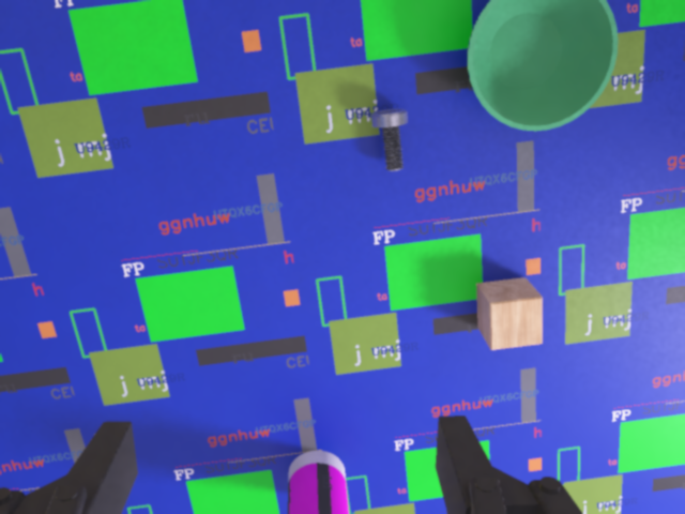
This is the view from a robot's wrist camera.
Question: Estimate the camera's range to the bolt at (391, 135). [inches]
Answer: 15.9 in

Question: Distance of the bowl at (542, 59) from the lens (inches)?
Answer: 15.9 in

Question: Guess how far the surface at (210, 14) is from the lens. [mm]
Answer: 387 mm

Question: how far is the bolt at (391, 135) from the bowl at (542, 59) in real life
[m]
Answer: 0.108 m

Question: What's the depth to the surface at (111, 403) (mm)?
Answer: 477 mm

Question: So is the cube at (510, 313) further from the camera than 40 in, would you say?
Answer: no

